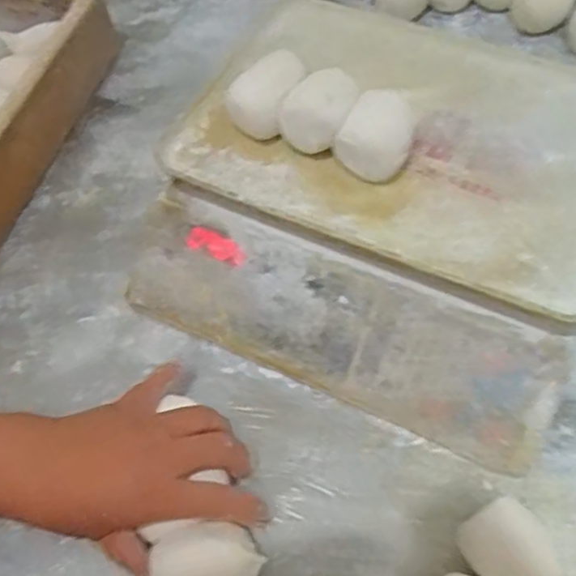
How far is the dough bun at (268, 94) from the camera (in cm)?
48.1
